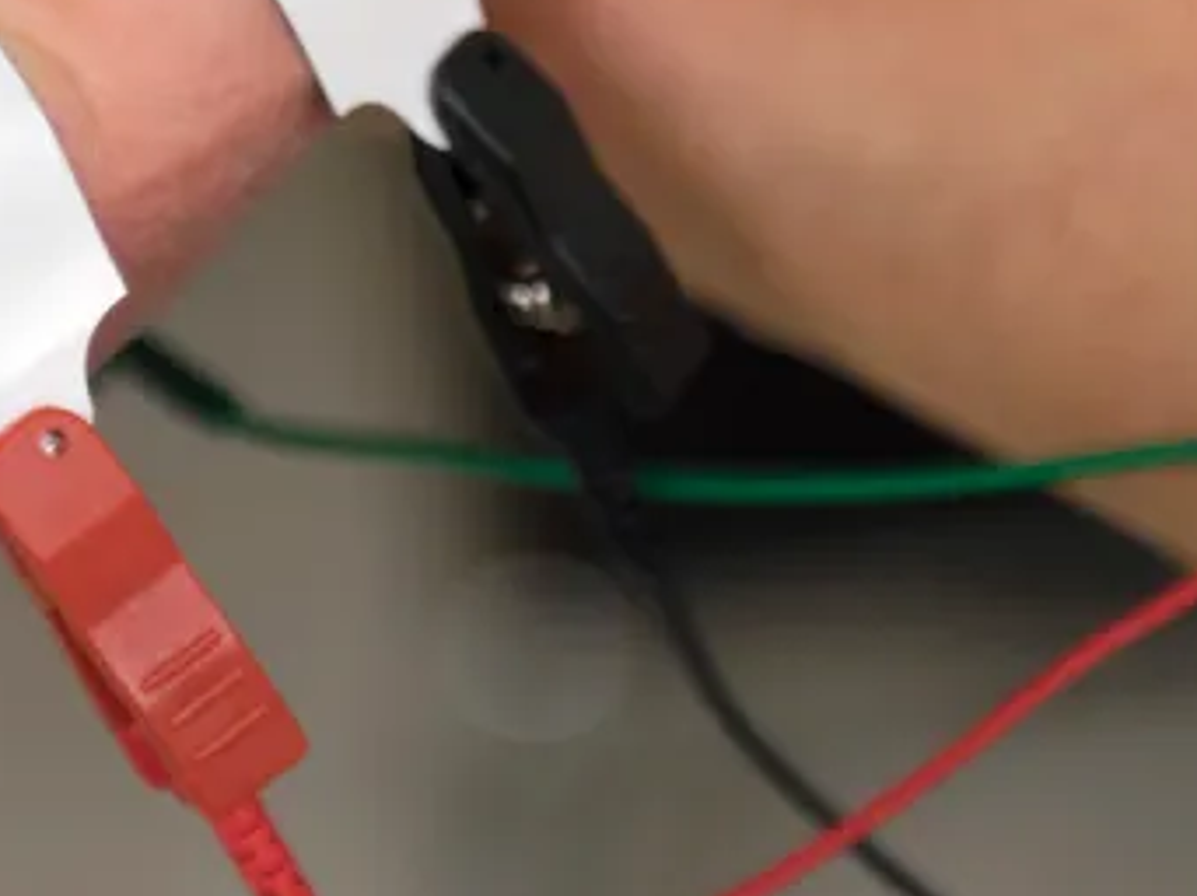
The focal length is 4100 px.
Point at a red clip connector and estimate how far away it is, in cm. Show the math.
Pixel: (138, 617)
Endpoints: (12, 425), (257, 799)
Size in the image = sqrt((257 - 12)**2 + (799 - 425)**2) = 447 px
True size ~ 3.3 cm
Depth = focal length * true size / size in the image = 4100 * 3.3 / 447 = 30.3 cm
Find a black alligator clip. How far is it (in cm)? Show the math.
Pixel: (558, 267)
Endpoints: (463, 40), (631, 516)
Size in the image = sqrt((631 - 463)**2 + (516 - 40)**2) = 505 px
True size ~ 4.0 cm
Depth = focal length * true size / size in the image = 4100 * 4.0 / 505 = 32.5 cm
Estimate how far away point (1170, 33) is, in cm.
34.3
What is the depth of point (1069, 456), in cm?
35.7
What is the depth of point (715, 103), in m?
0.357
